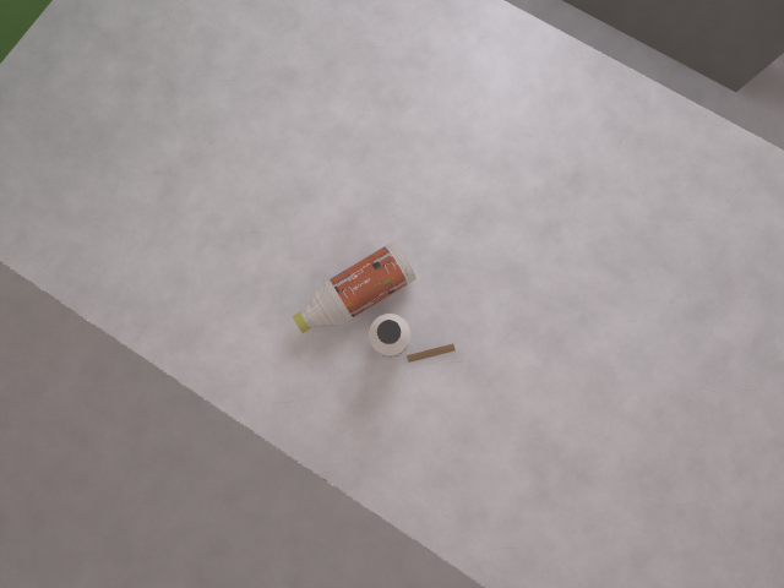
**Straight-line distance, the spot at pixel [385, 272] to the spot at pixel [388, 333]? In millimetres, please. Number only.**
118

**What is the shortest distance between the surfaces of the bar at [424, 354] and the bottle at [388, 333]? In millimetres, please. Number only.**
7

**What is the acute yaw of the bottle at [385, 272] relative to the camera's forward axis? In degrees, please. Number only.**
63

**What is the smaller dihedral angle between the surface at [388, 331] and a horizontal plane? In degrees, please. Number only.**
0

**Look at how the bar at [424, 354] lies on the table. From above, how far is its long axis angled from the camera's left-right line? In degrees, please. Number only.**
14

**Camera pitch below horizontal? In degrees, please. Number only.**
81

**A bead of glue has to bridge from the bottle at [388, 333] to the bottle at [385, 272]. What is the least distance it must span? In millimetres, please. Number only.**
26

